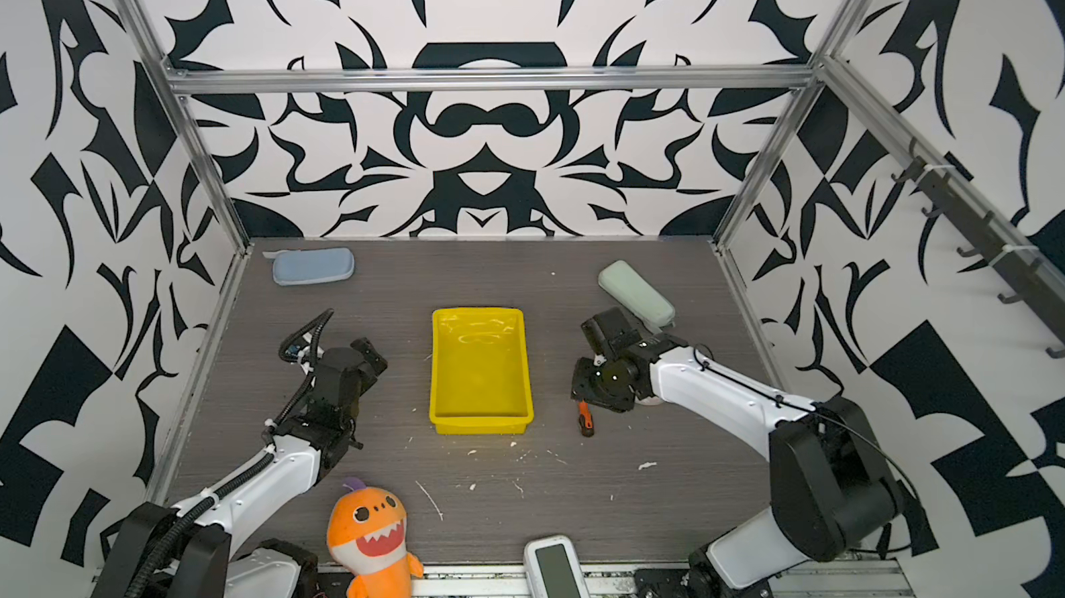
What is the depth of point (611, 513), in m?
0.841
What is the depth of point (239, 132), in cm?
104.6
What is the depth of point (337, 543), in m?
0.735
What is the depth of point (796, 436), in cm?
45.9
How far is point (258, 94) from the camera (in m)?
0.998
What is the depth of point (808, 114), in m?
0.989
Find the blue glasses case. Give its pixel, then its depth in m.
(312, 265), 1.146 m
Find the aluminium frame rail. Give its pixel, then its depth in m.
(174, 80), 0.939 m
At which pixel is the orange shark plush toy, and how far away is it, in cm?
(367, 530), 73.3 cm
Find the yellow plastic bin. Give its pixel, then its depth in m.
(480, 383), 0.993 m
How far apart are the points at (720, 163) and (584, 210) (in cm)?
30.8
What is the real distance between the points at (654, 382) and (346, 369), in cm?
39.6
